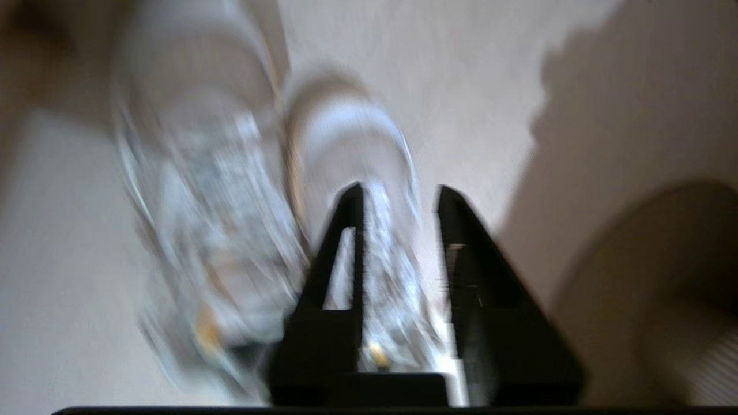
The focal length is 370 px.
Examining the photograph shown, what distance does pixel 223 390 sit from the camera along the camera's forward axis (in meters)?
0.318

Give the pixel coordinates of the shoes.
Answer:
(241, 191)
